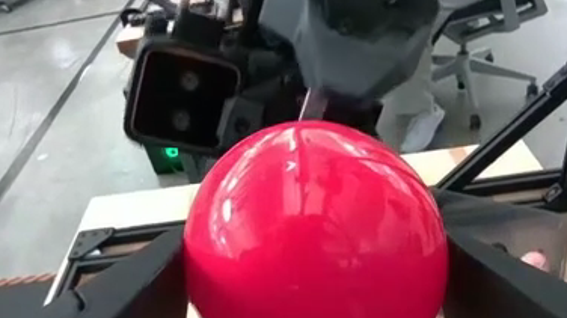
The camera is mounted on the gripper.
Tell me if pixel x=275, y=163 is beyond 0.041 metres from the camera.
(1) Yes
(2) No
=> 1
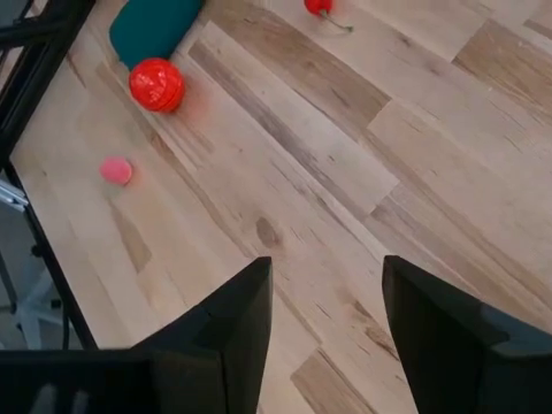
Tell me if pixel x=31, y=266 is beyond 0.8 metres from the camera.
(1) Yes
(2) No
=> 1
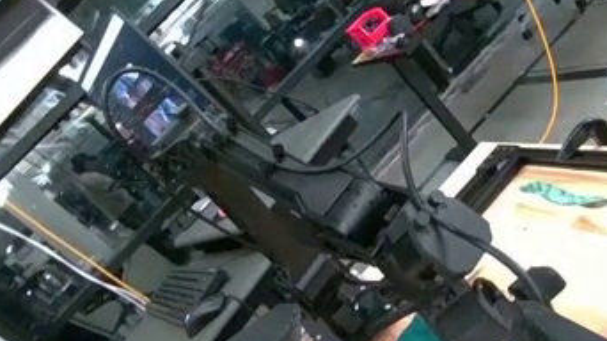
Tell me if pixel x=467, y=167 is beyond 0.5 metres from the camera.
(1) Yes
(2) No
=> 1
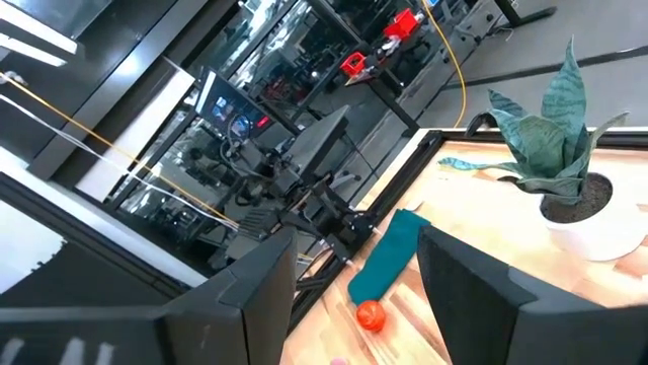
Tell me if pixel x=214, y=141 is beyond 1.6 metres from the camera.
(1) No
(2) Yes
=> 2
